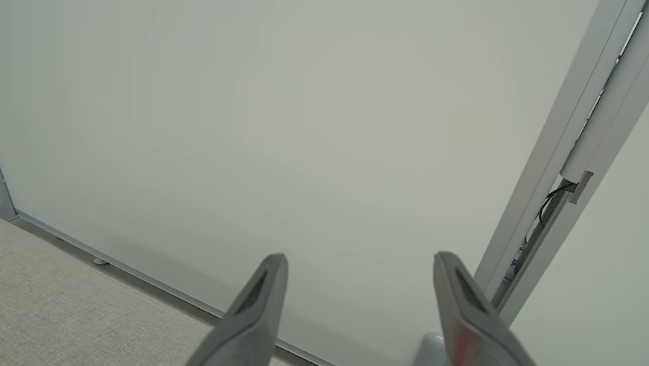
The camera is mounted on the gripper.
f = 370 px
> Is the spot at (135, 314) further back in the scene than the spot at (106, 361)? Answer in JSON.
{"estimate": true}
> does the spot at (120, 312) sit further than 64 cm away from the lens
Answer in JSON.
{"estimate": false}
> Estimate the distance that separates the spot at (91, 338) and the spot at (135, 314). Give it in cm. Answer in JSON.
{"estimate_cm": 3.2}
> checking depth order, the spot at (461, 294) or the spot at (91, 338) nearer the camera? Answer in JSON.
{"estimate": "spot at (461, 294)"}
> Estimate the camera's range to the spot at (464, 328). Give it in cm. Answer in JSON.
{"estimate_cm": 7.4}
